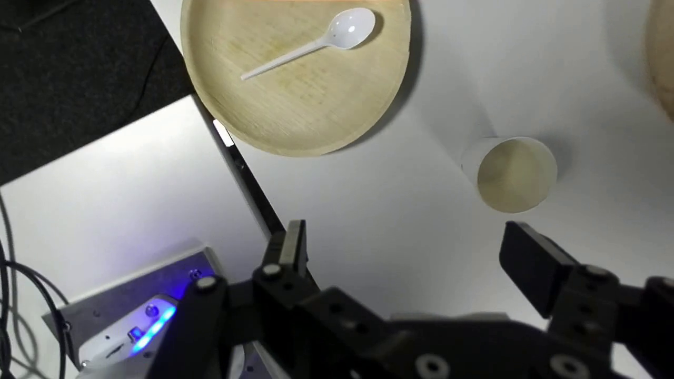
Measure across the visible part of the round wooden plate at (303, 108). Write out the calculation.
True span ≈ 24.1 cm
Edge pixels: (190, 78), (402, 78)
Apparent span = 402 − 190 = 212 px
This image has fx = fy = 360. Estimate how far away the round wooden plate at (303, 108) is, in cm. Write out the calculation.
Depth = focal length × true span / apparent span = 360 × 24.1 / 212 = 40.9 cm
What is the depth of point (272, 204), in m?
0.465
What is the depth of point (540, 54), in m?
0.406
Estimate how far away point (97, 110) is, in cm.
121.3
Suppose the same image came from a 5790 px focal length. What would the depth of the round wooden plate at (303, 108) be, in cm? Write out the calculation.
Depth = focal length × true span / apparent span = 5790 × 24.1 / 212 = 658.2 cm
